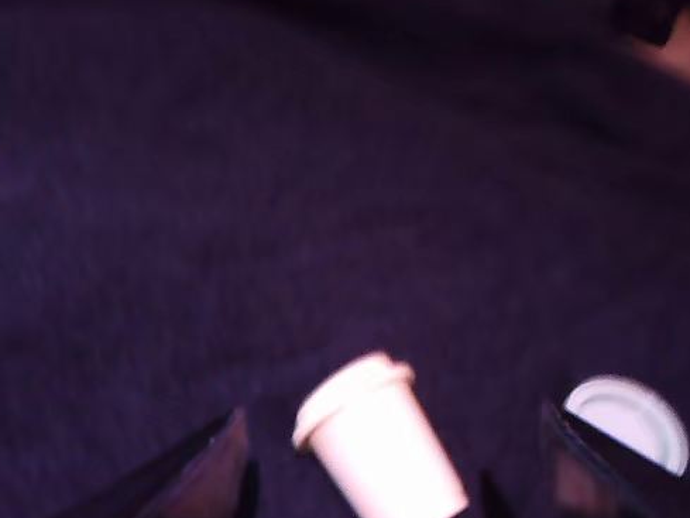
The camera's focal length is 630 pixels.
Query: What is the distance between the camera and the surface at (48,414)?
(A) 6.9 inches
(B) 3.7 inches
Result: A
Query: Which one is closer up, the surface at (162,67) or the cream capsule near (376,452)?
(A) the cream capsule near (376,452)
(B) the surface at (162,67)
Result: A
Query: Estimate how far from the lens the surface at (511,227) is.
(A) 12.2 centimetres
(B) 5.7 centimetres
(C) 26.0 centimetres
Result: C
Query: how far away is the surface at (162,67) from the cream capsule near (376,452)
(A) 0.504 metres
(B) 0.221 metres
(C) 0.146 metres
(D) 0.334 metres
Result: B
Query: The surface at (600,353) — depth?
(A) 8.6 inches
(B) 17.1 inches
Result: A
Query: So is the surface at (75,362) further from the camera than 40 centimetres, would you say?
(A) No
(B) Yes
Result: A
